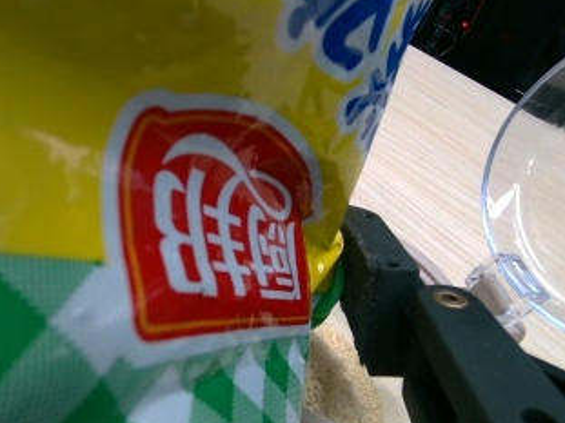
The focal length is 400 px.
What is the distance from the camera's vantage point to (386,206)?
0.305 meters

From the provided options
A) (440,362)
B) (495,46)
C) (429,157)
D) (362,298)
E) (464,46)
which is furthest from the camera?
(464,46)

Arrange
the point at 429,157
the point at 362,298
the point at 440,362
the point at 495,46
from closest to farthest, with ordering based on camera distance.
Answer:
the point at 440,362
the point at 362,298
the point at 429,157
the point at 495,46

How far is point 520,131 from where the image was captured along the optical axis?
0.122 metres

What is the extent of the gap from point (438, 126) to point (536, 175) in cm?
31.2

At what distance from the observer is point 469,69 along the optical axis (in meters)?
1.862

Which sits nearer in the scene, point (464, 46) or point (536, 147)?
point (536, 147)

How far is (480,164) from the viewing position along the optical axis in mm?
379

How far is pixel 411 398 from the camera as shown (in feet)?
0.254

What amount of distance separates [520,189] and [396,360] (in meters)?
0.070

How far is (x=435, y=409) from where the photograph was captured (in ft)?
0.233

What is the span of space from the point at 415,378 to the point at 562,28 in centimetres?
195.4

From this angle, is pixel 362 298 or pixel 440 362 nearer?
pixel 440 362

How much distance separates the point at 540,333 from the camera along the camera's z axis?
0.250 metres

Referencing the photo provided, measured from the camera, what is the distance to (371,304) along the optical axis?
81 mm

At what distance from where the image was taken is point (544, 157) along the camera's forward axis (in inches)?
4.90

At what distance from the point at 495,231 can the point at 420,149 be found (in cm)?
28.6

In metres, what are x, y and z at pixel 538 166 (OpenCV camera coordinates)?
(0.080, -0.014, 0.125)

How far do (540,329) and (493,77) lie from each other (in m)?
1.788

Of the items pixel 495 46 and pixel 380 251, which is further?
pixel 495 46

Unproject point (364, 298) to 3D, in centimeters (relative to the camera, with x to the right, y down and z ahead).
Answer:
(1.7, 1.9, 8.5)

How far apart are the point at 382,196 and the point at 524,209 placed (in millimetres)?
204

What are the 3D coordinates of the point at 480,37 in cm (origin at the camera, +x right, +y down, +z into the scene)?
(89.5, -79.1, 181.4)
